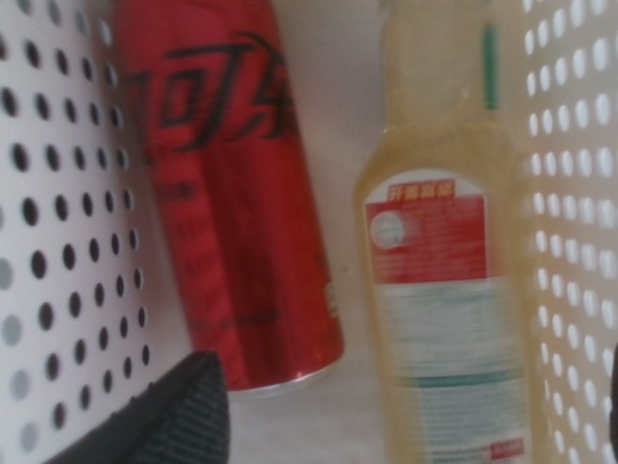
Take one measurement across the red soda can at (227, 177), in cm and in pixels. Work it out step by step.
Actual span ≈ 5.3 cm
Edges: (157, 195), (304, 158)
Apparent span = sqrt((304 - 157)^2 + (195 - 158)^2) = 152 px
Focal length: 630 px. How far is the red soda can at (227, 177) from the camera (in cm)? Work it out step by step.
Depth = focal length * actual span / apparent span = 630 * 5.3 / 152 = 22.0 cm
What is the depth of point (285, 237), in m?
0.225
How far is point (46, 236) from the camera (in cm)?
19.4
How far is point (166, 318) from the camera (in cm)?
26.8
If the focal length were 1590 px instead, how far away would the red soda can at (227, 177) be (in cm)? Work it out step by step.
Depth = focal length * actual span / apparent span = 1590 * 5.3 / 152 = 55.4 cm
